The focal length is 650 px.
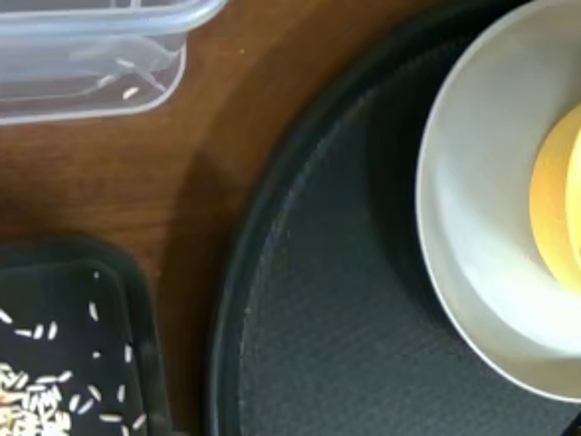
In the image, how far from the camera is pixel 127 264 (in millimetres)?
256

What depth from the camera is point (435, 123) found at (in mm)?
265

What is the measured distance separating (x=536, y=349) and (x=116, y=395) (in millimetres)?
184

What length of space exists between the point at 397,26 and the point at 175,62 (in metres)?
0.092

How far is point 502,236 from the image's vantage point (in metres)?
0.288

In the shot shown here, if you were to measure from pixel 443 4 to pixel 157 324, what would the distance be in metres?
0.178

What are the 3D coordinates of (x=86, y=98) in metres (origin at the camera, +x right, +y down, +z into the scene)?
(-0.075, -0.045, 0.258)

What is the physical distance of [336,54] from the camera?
11.00 inches

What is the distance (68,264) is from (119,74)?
0.074m

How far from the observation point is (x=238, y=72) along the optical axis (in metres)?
0.271

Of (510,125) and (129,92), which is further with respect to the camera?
(510,125)

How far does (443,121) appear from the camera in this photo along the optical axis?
27.1 cm

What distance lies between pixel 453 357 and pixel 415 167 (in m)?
0.088

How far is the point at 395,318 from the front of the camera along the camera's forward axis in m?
0.278

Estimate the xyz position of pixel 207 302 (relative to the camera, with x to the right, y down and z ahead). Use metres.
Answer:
(-0.032, 0.034, 0.266)

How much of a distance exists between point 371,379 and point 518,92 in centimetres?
14.7

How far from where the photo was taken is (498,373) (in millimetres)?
267

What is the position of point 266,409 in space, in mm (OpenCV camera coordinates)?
(-9, 79, 267)

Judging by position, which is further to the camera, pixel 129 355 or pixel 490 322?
pixel 490 322

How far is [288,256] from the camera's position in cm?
27.0
